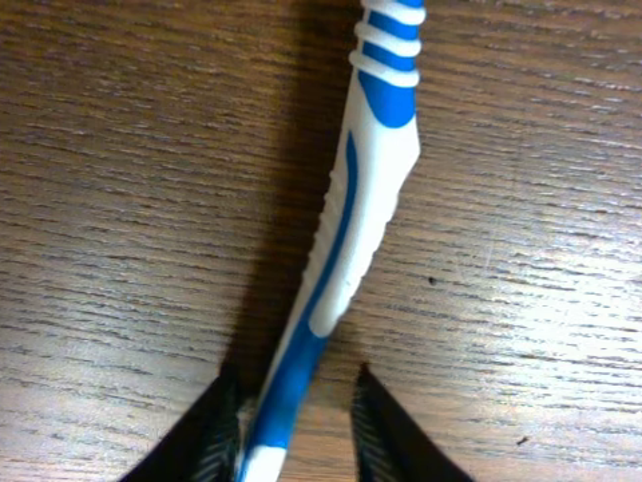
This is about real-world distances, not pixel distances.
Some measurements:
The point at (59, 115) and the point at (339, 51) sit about 44mm from each other.
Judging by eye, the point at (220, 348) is 90mm from the camera.
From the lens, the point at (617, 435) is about 109mm away.
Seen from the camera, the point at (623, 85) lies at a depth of 69mm.
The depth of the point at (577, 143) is 73mm.
